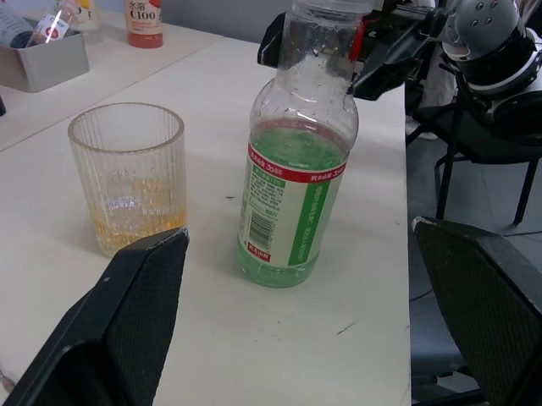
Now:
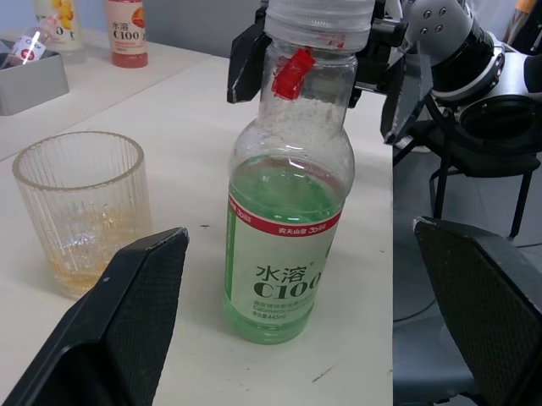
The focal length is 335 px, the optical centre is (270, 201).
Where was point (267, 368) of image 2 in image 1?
[294, 322]
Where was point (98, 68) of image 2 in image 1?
[115, 48]
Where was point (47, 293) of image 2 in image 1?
[90, 253]
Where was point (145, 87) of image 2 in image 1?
[162, 67]
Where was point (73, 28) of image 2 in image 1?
[90, 7]
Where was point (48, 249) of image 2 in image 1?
[95, 211]
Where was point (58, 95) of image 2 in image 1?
[80, 73]
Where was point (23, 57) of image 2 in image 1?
[47, 36]
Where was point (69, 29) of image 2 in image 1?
[86, 8]
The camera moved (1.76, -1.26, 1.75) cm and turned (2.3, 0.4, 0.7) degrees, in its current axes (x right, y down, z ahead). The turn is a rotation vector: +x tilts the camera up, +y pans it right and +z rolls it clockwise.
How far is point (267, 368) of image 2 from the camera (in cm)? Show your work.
Same point in image 1: (294, 322)
Lens distortion: small
Corrected for the turn = (294, 322) rotated by (-2.3, -0.4, -0.7) degrees = (294, 337)
Shift in y = 337 − 368 = -31 px
Pixels from centre = 337 − 201 = 136 px
Depth = (focal length × move down − pixels from centre × move ahead) ÷ shift = (335 × (-1.26) − 136 × 1.75) ÷ (-31) = (-422.1 − 238) ÷ (-31) = -660.1 ÷ (-31) = 21.3 cm
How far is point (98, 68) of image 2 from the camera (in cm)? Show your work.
Same point in image 1: (115, 48)
Lens distortion: small
Corrected for the turn = (115, 48) rotated by (-2.3, -0.4, -0.7) degrees = (113, 65)
Shift in x = 113 − 98 = 15 px
Pixels from centre = 113 − 270 = -157 px
Depth = (focal length × move right − pixels from centre × move ahead) ÷ shift = (335 × 1.76 − (-157) × 1.75) ÷ 15 = (589.6 − (-274.75)) ÷ 15 = 864.35 ÷ 15 = 57.6 cm
